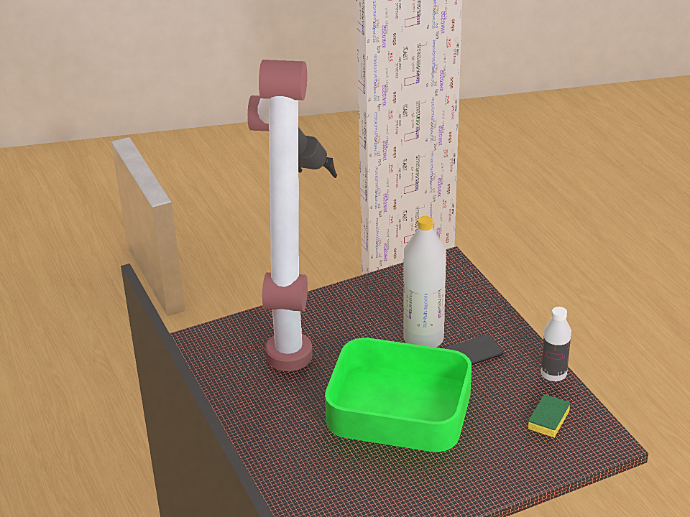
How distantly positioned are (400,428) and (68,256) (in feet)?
7.491

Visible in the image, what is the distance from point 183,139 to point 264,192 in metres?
0.515

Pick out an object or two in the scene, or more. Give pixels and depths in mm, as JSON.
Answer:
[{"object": "bin", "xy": [399, 394], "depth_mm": 2725}, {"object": "bottle", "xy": [424, 286], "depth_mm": 2739}]

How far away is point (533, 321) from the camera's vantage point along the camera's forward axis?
13.854 feet

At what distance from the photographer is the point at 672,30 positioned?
535.1 cm

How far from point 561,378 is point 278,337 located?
599mm

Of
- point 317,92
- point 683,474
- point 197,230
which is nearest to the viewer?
point 683,474

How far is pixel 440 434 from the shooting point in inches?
101.00

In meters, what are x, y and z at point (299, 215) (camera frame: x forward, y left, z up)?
(4.733, 0.164, 0.154)

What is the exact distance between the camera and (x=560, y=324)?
267.6cm

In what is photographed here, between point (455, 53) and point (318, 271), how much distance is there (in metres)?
1.003

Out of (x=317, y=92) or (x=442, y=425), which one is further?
(x=317, y=92)

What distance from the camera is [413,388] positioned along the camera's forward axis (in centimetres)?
273.8

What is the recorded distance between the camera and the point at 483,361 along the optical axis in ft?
9.199

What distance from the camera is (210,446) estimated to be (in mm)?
2419

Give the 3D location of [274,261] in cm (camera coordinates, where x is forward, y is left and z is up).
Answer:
(267.8, 14.4, -0.5)

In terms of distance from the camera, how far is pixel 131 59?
16.501 ft

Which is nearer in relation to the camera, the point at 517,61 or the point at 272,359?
the point at 272,359
